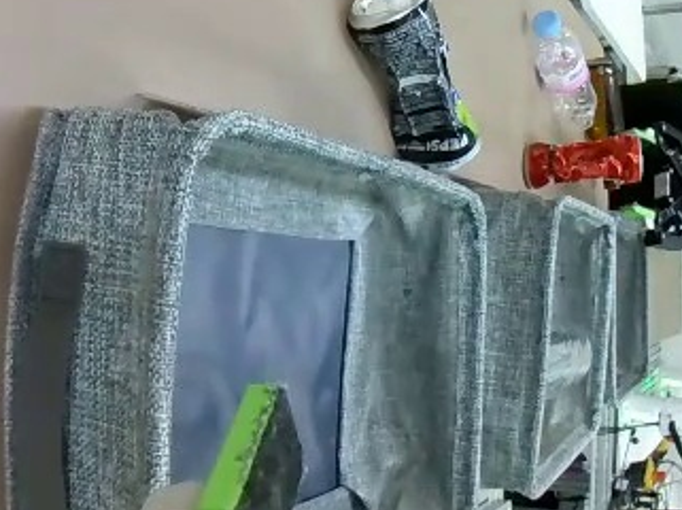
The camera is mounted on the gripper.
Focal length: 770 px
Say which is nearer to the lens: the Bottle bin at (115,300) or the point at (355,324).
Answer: Bottle bin at (115,300)
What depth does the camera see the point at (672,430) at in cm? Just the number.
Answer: 197.0
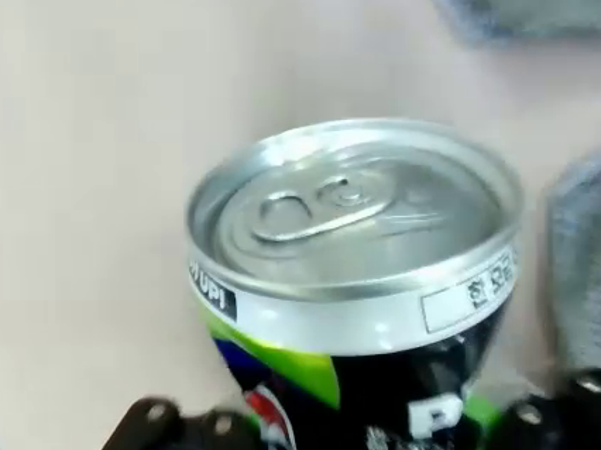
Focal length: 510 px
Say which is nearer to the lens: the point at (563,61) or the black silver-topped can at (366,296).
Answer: black silver-topped can at (366,296)
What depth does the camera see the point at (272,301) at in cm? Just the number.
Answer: 9.8
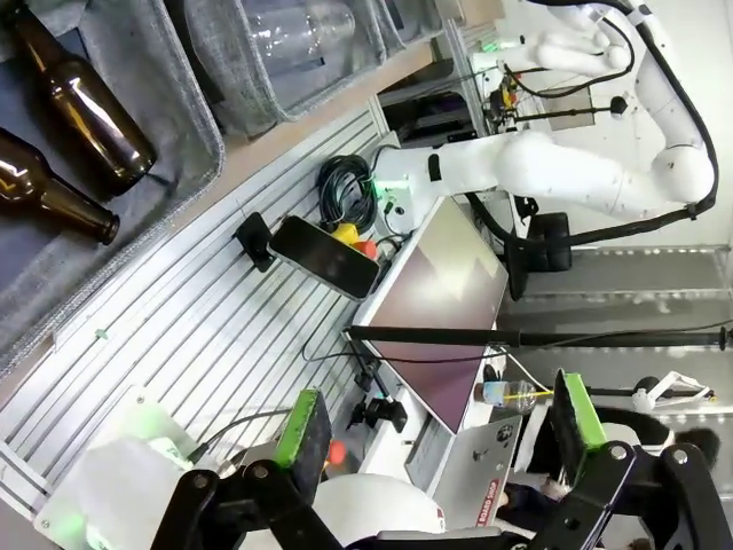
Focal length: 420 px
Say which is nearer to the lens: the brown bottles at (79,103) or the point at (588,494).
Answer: point at (588,494)
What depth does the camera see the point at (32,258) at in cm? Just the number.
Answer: 24.3
